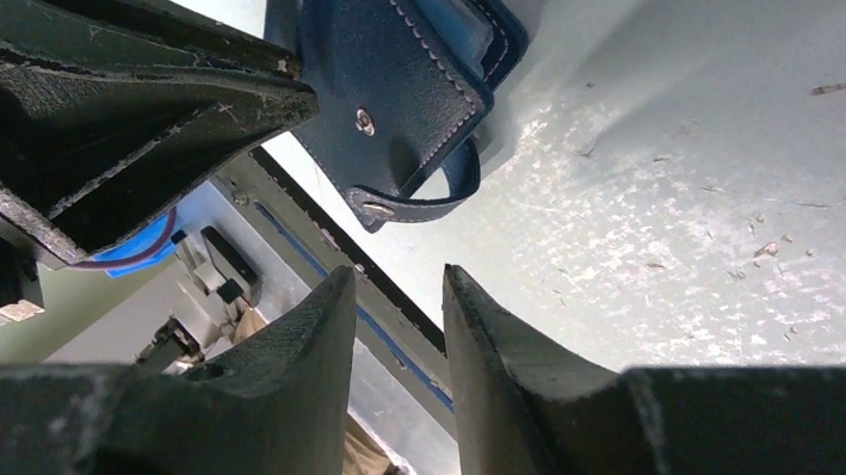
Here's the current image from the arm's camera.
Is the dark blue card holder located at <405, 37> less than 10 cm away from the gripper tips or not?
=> Yes
